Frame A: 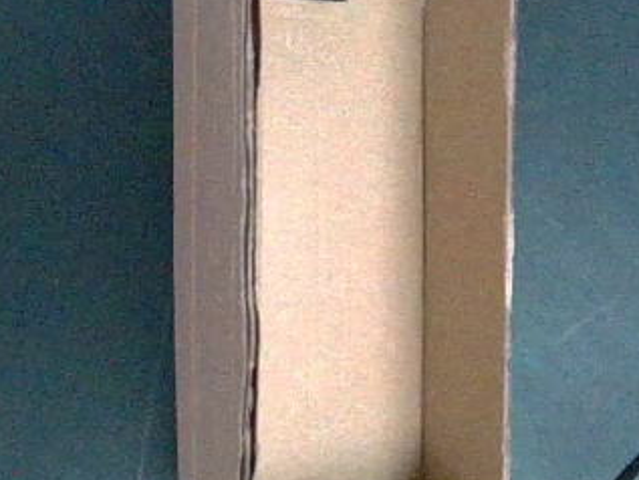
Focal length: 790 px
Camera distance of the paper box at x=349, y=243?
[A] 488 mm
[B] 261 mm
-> B
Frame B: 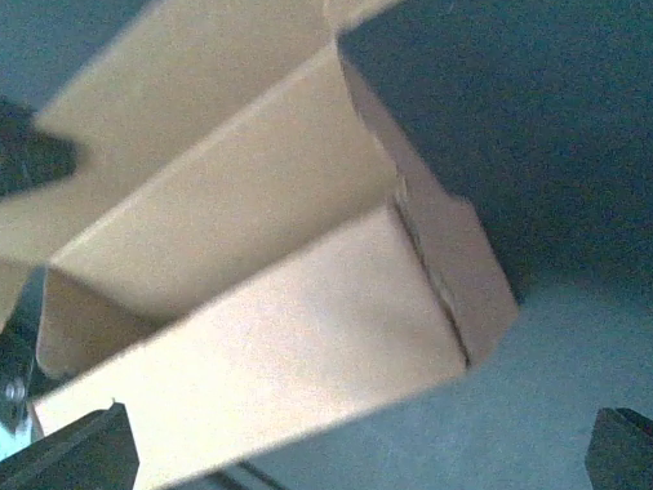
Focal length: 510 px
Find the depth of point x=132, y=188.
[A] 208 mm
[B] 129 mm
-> A
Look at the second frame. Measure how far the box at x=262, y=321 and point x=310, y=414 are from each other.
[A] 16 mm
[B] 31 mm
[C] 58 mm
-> B
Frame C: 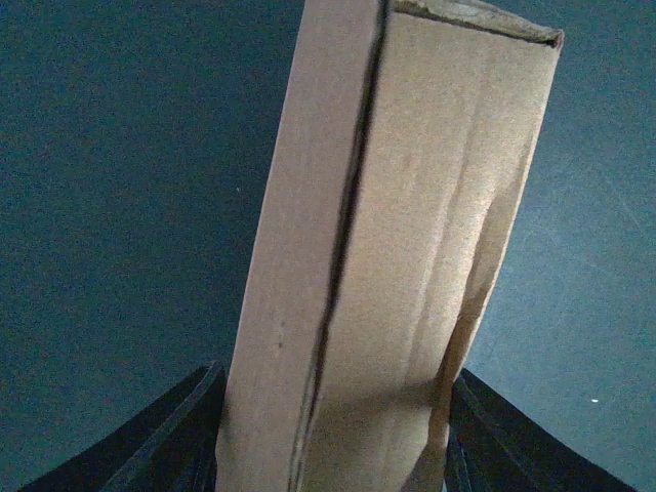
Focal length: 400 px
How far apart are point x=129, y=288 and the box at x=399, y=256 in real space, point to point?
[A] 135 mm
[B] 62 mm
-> A
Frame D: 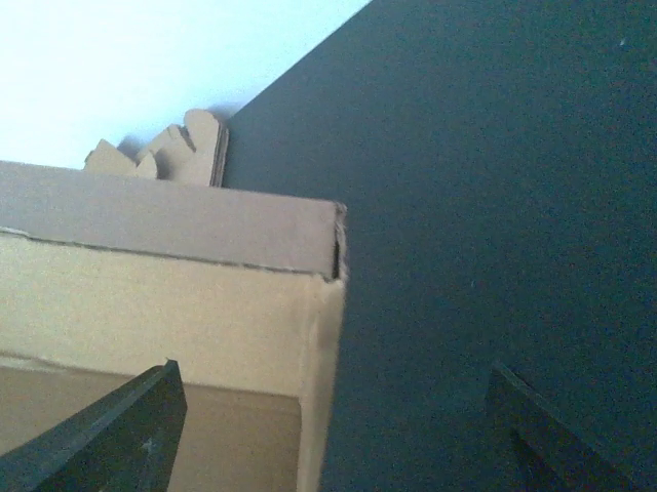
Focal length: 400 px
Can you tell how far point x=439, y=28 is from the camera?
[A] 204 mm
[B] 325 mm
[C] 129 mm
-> B
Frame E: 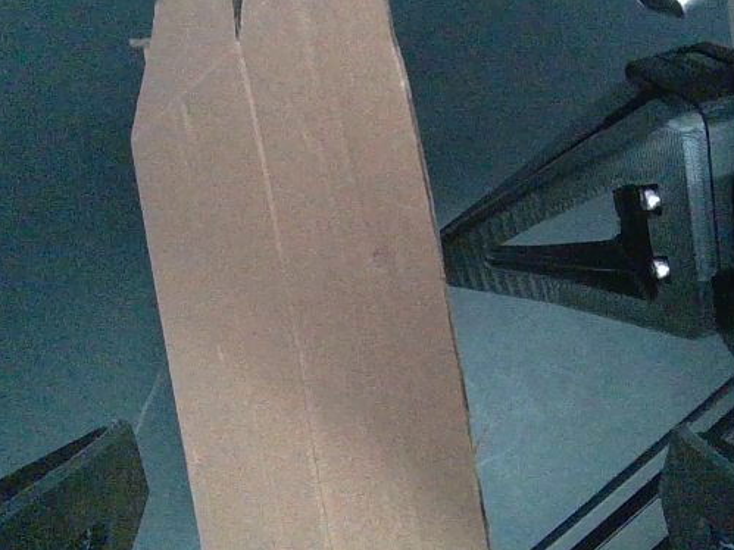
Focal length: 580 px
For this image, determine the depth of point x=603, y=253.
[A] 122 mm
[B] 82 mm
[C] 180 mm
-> C
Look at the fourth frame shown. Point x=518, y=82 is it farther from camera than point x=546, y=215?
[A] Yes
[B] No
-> A
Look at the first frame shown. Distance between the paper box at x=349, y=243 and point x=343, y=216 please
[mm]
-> 9 mm
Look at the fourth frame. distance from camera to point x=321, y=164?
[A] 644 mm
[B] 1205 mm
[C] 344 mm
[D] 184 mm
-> C
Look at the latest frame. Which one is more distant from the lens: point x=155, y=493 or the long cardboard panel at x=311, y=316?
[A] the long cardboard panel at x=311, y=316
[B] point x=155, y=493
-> B
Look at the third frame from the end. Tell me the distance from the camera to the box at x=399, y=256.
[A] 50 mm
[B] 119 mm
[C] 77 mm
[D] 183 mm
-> C
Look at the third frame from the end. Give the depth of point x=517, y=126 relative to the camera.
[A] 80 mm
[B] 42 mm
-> A
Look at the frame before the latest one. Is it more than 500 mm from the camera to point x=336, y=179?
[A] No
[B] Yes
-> A
